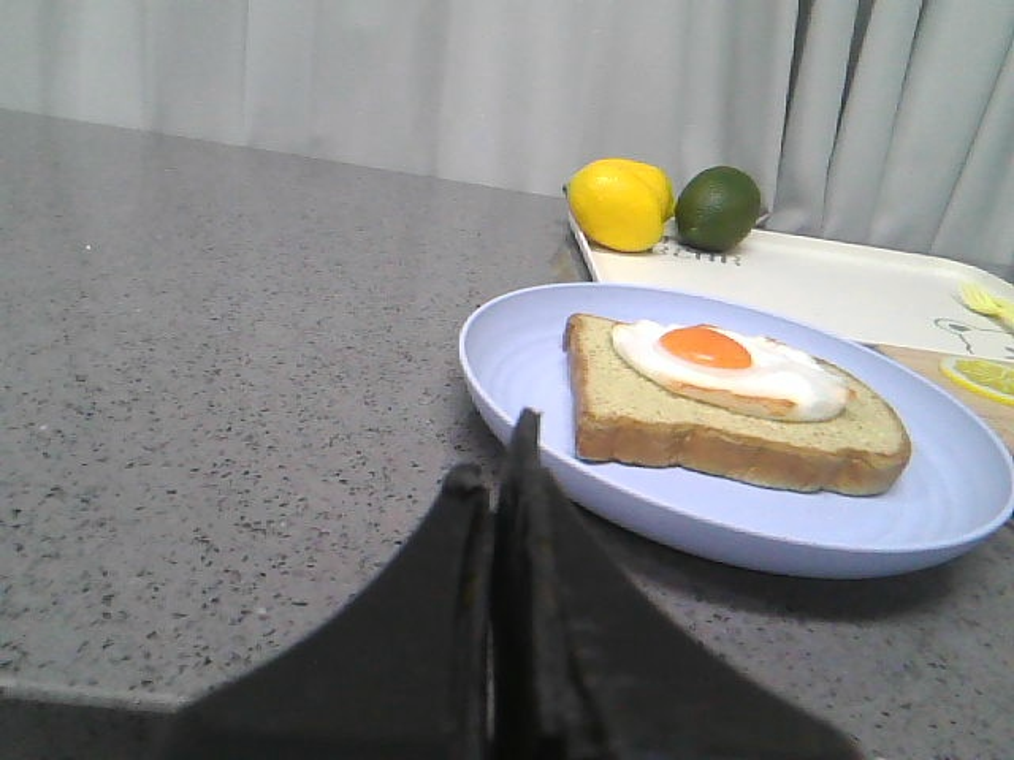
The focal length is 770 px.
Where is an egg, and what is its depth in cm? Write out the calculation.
Location: (754, 376)
Endpoints: (611, 339), (848, 398)
Size in pixels = √((848 − 611)² + (398 − 339)²) = 244 px
Physical size ≈ 10.3 cm
Distance from the camera = focal length × physical size / size in pixels = 770 × 10.3 / 244 = 32.5 cm
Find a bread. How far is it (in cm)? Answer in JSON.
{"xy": [628, 420], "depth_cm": 29.8}
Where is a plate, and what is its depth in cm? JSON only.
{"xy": [953, 497], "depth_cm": 30.4}
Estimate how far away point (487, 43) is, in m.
0.72
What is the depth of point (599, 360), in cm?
34.5
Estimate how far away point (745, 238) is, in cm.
70.2
